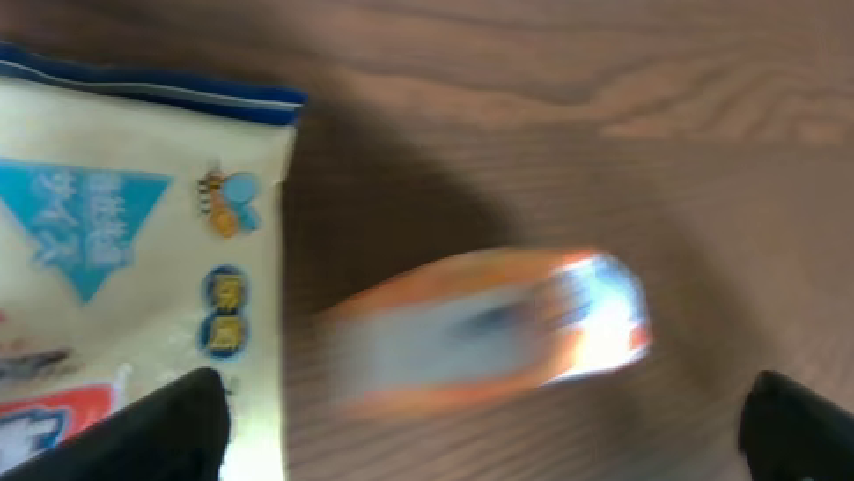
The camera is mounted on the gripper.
What distance lies between the white wipes pack near (99, 173) and the tips of the gripper? -> 3.2 in.
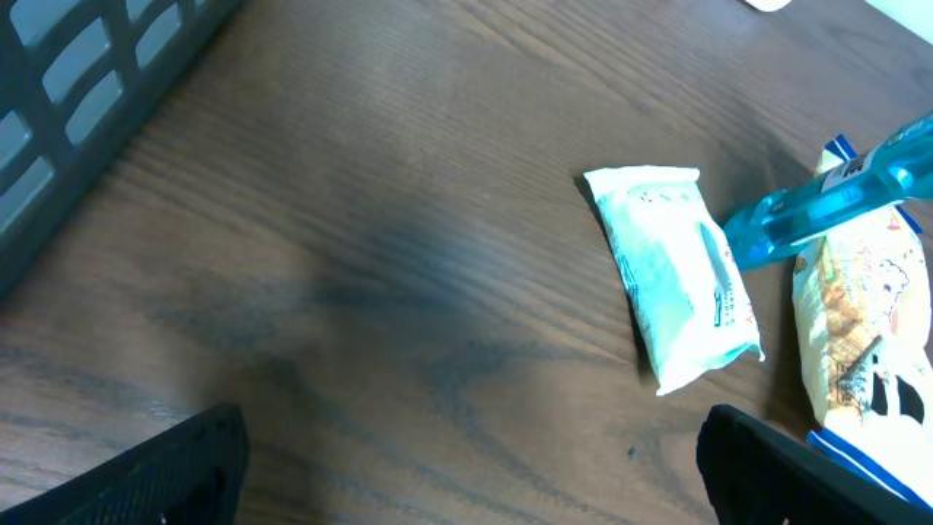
What distance lies between the white wipes pack near (672, 254) and the tips of the gripper? -> 7.1 in.
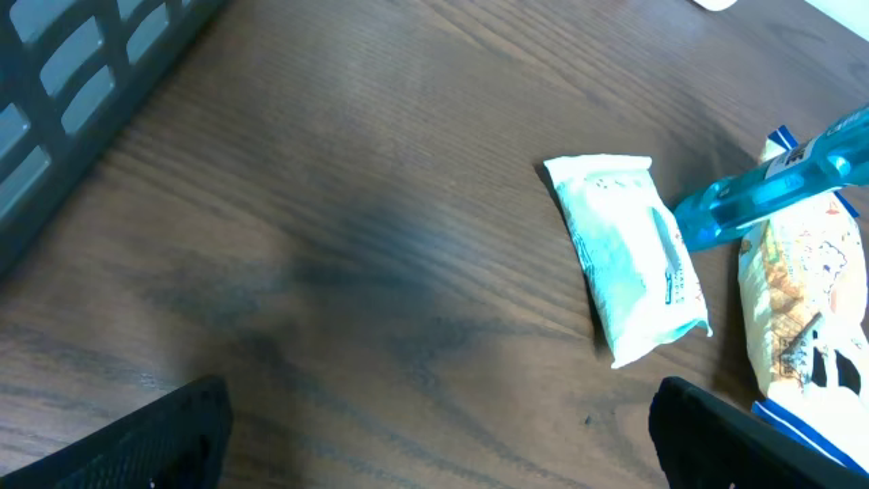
What distance lies between the white wipes pack near (622, 228) and the tips of the gripper? -> 7.2 in.
